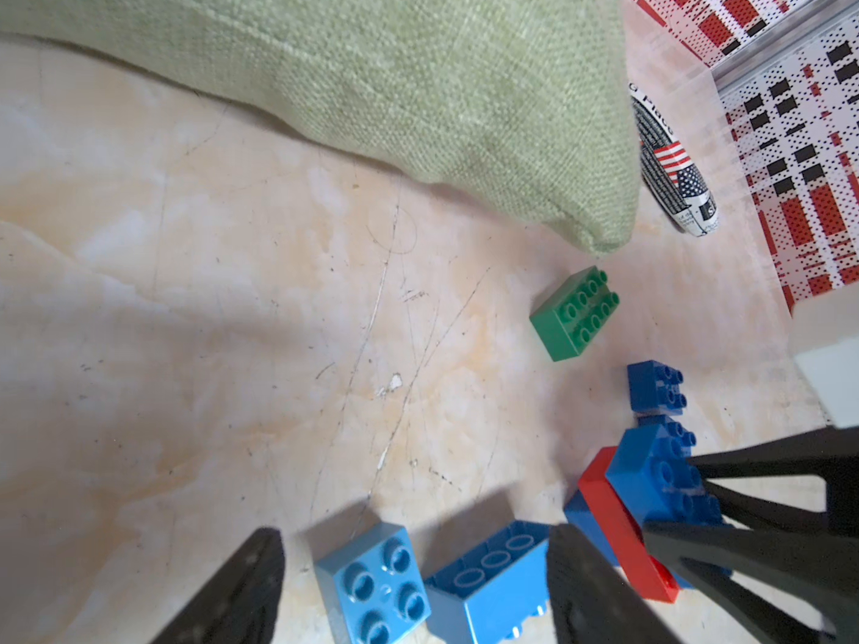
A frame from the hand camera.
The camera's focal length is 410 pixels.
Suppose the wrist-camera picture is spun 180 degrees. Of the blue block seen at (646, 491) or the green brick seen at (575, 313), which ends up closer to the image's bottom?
the green brick

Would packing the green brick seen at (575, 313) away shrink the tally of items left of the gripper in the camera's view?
no

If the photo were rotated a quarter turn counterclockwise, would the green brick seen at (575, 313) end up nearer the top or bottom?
top

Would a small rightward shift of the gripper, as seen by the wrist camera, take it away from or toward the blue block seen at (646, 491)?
toward

